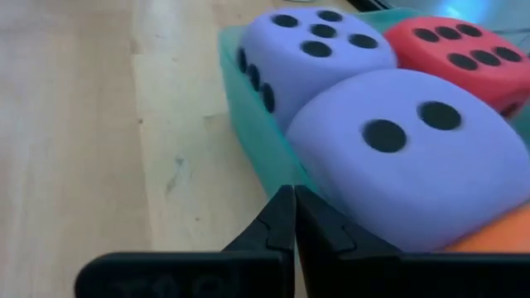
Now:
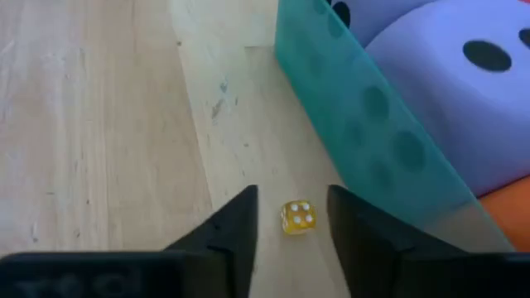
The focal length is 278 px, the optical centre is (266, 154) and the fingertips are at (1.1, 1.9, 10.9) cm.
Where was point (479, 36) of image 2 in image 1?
[378, 116]
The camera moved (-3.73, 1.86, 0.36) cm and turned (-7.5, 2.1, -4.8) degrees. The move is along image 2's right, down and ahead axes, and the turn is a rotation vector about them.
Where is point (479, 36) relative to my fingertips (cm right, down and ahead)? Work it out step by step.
Match in image 1: (378, 116)
Lens distortion: small
Corrected for the turn = (378, 116) rotated by (7.5, -2.1, 4.8) degrees = (373, 88)
Shift in x = 373 - 479 = -106 px
Pixels from centre = 373 - 266 = 107 px
Depth = (focal length * move right - pixels from centre * move ahead) / shift = (278 * (-3.73) - 107 * 0.36) / (-106) = (-1036.94 - 38.52) / (-106) = -1075.46 / (-106) = 10.1 cm
Right of the camera = (x - centre x) * depth / focal length = (479 - 266) * 10.1 / 278 = 7.7 cm
Down from the camera = (y - centre y) * depth / focal length = (36 - 154) * 10.1 / 278 = -4.3 cm
From the fingertips = (right, down, depth) - fingertips = (7.7, -4.3, 10.1) - (1.1, 1.9, 10.9) = (6.6, -6.2, -0.8) cm
Is that point where the fingertips would close? no
